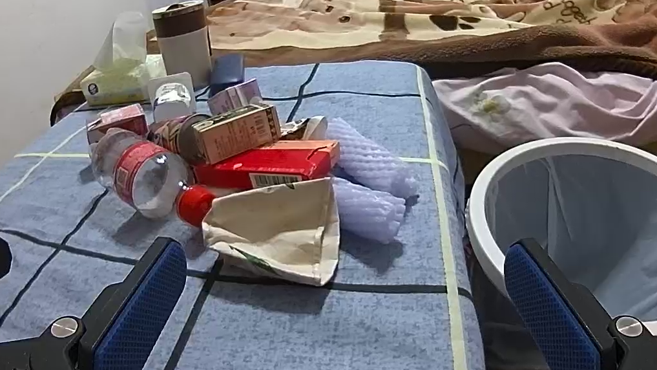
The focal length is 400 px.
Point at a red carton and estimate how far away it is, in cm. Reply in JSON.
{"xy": [291, 161], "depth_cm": 29.7}
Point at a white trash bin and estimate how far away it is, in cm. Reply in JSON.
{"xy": [621, 219], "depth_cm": 33.3}
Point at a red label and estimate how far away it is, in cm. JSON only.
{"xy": [141, 152], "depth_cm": 30.2}
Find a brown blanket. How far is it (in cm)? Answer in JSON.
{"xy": [309, 26], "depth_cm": 110.6}
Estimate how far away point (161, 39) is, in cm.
56.3
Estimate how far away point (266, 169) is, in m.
0.292
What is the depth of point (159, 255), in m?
0.095
